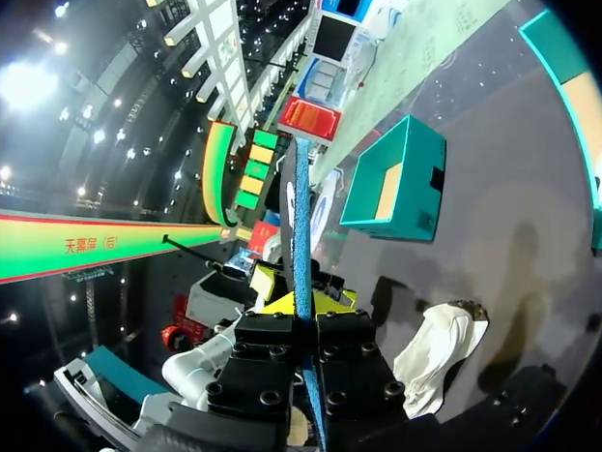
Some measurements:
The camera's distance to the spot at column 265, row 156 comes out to 7.71 meters.
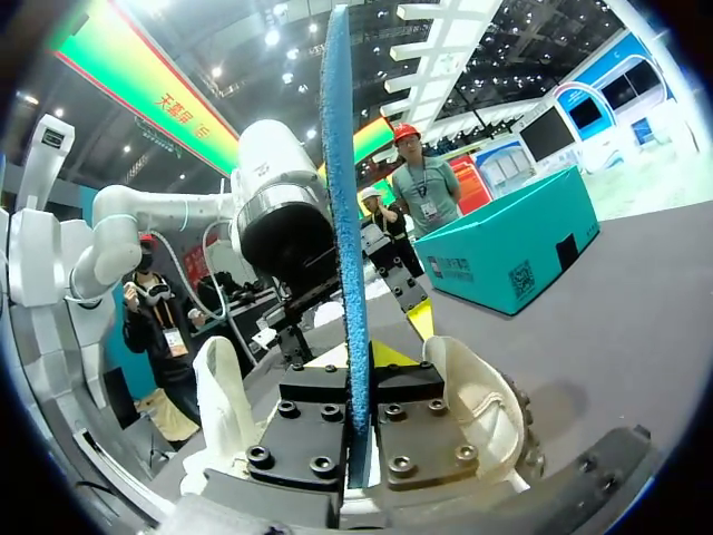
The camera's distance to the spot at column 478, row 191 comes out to 6.50 meters.
